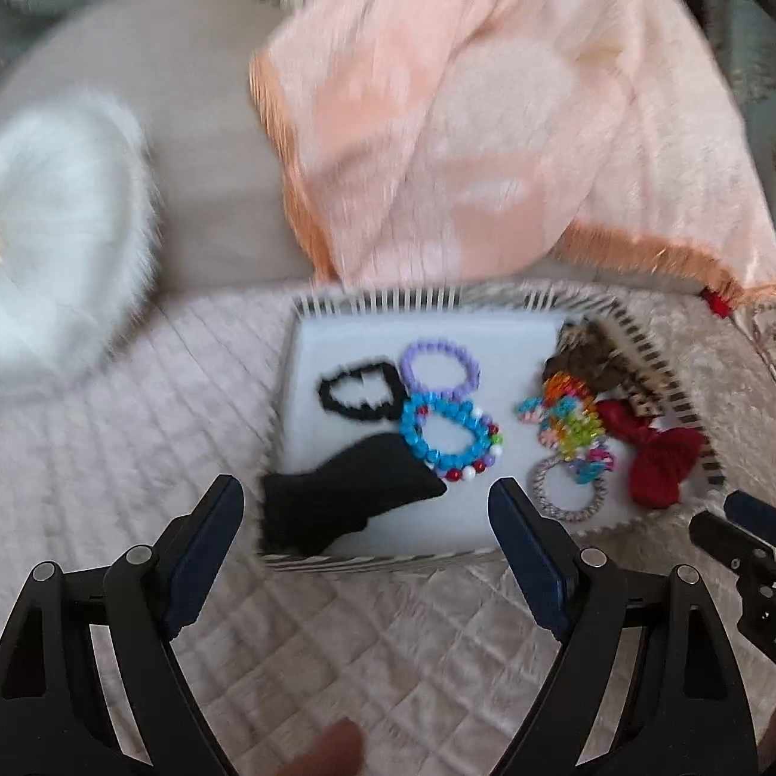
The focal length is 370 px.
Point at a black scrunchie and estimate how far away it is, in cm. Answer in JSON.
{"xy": [388, 410], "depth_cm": 26.3}
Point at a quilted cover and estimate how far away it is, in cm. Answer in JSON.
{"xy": [437, 664], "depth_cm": 15.6}
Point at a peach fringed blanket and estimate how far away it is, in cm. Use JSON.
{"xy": [445, 138], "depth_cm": 30.7}
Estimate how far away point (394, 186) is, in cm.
32.9
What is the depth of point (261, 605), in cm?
18.4
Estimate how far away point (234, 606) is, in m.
0.18
